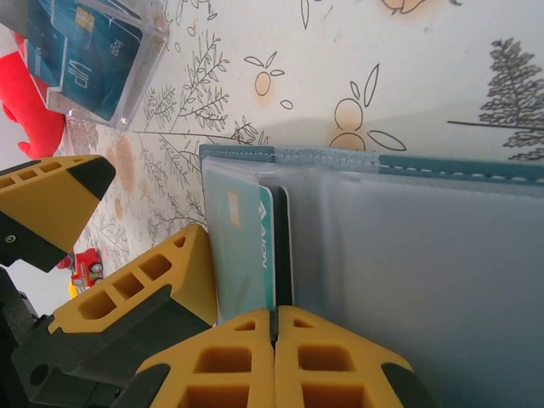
What's nearer the camera in this picture, the teal card at x=242, y=246 or the card holder at x=425, y=280?
A) the card holder B) the teal card
A
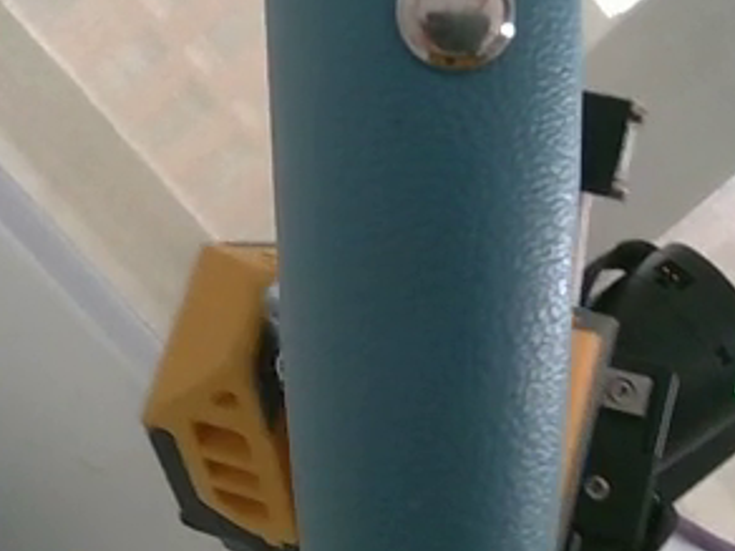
What's nearer the camera in this picture, the round silver snap stud at x=456, y=8 or pixel x=69, y=356?
A) the round silver snap stud at x=456, y=8 B) pixel x=69, y=356
A
